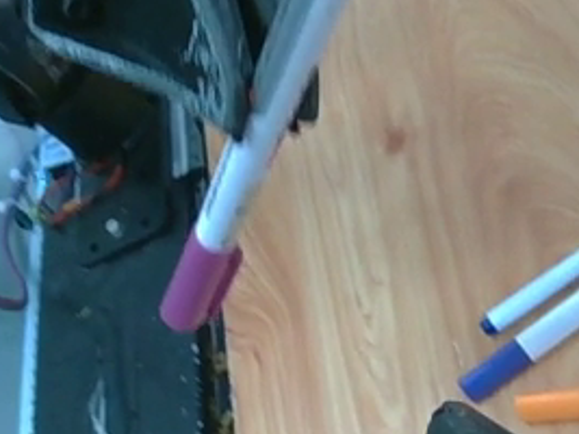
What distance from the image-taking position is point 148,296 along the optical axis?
531mm

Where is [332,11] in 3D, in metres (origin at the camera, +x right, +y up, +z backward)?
(0.007, 0.034, -0.160)

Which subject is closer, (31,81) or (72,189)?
(31,81)

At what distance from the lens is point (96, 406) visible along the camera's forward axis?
507 mm

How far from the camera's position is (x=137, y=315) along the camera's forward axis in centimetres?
52.9

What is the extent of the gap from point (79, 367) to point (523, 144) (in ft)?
0.903

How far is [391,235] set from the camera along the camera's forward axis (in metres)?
0.465

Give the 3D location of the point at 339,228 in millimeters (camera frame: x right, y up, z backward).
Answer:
(25, -7, -486)

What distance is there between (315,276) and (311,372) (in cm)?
5.3

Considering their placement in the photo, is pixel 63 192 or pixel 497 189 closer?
pixel 497 189

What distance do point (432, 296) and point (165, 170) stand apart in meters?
0.212

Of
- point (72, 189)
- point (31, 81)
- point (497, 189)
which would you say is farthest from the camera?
point (72, 189)

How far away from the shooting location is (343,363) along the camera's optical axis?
44.0 centimetres

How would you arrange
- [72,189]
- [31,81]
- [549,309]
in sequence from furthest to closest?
[72,189] > [31,81] > [549,309]

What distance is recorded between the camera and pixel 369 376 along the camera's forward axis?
429mm

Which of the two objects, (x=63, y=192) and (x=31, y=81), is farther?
(x=63, y=192)

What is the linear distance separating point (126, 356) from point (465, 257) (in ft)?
0.655

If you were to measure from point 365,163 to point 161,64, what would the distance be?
0.990 feet

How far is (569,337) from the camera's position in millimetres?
386

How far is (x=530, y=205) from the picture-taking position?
1.416 feet

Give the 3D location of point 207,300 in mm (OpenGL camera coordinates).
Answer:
(-21, -22, -238)

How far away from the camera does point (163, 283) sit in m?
0.529

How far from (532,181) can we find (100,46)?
27.0 cm
